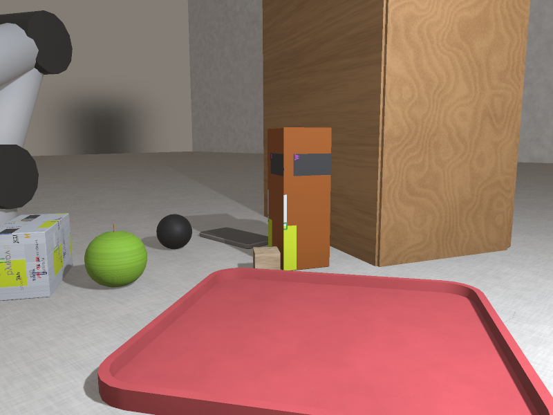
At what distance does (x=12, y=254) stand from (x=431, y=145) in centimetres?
54.4

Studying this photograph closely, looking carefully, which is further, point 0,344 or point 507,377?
point 0,344

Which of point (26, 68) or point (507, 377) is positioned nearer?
point (507, 377)

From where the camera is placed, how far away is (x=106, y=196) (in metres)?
1.38

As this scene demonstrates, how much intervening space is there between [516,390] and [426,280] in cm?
20.8

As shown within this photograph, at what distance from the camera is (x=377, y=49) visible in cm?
59.2

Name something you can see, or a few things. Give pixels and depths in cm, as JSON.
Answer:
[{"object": "phone", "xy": [236, 237], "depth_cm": 77.3}, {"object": "tray", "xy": [323, 351], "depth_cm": 37.3}, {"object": "ball", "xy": [174, 232], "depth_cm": 69.8}, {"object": "box", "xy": [34, 255], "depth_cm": 49.9}]

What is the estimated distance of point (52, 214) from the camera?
0.61m

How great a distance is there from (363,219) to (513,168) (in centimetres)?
25.9

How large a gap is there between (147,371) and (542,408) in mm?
272

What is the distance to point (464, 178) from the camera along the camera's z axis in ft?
2.16

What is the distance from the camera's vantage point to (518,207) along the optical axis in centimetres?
114.9

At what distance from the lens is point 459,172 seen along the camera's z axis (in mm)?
654

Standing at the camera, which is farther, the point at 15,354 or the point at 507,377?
the point at 15,354

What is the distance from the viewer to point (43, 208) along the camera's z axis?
1.15m

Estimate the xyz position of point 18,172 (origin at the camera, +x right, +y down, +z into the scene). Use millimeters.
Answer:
(-433, -58, 749)

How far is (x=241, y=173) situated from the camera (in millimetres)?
2264

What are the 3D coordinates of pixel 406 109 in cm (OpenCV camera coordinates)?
(17.6, -13.2, 60.4)
